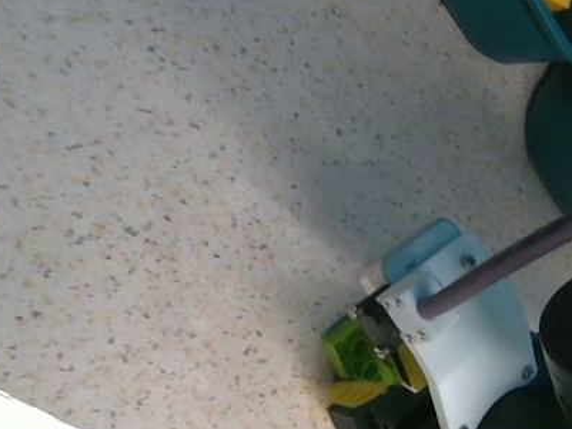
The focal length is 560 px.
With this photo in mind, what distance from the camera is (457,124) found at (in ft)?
1.13

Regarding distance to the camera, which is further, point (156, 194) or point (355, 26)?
point (355, 26)

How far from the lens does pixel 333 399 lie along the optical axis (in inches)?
11.55

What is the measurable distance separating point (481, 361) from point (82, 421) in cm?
17.3

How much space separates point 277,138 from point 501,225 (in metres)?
0.18

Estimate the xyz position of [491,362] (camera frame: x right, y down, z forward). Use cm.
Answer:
(8.0, 5.8, 21.3)

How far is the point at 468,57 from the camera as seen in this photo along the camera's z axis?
1.136 ft

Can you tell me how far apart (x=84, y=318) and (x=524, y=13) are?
257mm

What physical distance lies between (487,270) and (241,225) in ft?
0.42

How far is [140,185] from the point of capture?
24.7cm

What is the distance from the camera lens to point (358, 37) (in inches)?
11.95

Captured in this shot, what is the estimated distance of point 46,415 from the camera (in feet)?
0.76

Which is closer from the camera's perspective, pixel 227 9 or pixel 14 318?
pixel 14 318

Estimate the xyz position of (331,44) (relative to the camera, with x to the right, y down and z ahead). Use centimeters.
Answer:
(2.3, -8.7, 29.5)

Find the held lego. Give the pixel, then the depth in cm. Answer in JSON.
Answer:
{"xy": [350, 345], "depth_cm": 29.4}

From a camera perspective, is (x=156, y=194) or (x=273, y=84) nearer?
(x=156, y=194)

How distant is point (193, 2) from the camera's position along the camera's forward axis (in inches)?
10.06

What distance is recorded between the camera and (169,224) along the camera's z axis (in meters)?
0.26
